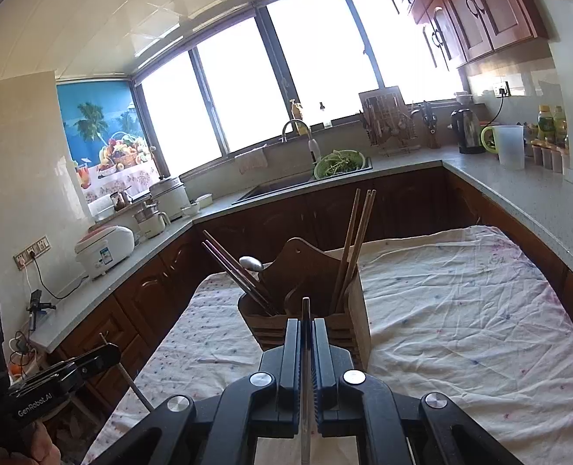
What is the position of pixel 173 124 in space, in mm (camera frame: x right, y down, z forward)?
(-1032, -995, 2152)

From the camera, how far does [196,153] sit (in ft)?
7.235

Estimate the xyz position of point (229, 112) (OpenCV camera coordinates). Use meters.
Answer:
(-0.473, -0.991, 2.013)

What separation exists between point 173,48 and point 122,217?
1.542 metres

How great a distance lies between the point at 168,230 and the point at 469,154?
5.674 ft

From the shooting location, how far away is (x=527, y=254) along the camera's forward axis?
42.8 centimetres

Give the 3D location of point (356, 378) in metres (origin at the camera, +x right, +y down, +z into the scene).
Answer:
(0.022, 0.046, 0.073)

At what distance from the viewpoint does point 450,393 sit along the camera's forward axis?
230 millimetres

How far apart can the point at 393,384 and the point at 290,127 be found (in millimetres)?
1756

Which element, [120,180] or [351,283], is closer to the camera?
[351,283]

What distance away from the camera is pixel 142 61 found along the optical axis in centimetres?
187.1

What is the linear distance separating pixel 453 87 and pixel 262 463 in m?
2.171

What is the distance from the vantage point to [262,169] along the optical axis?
1.907m

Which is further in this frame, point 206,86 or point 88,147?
point 206,86

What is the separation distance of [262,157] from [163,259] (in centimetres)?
99.1

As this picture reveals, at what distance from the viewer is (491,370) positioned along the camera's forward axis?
0.226 metres

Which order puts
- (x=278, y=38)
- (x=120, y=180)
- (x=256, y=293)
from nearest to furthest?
(x=256, y=293) < (x=278, y=38) < (x=120, y=180)

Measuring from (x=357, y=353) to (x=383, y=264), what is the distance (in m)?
0.284

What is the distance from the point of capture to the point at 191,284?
146.0 cm

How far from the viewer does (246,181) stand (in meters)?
1.979

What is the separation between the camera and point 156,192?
176.9 centimetres

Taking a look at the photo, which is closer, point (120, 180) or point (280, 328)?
point (280, 328)

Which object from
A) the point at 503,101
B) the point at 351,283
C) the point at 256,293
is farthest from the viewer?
the point at 503,101
